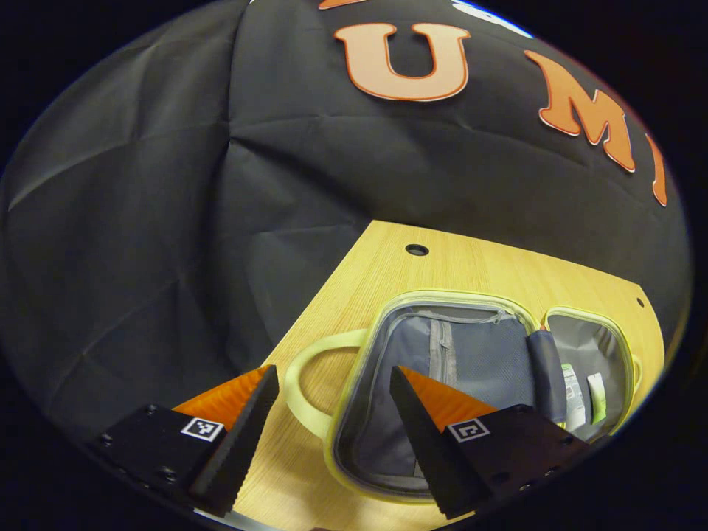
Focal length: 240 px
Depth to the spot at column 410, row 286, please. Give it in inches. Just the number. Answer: 16.8
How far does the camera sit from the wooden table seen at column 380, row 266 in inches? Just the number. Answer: 19.2
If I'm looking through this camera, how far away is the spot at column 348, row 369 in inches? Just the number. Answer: 9.8
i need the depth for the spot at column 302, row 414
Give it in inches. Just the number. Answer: 7.2
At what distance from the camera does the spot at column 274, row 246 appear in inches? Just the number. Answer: 27.8
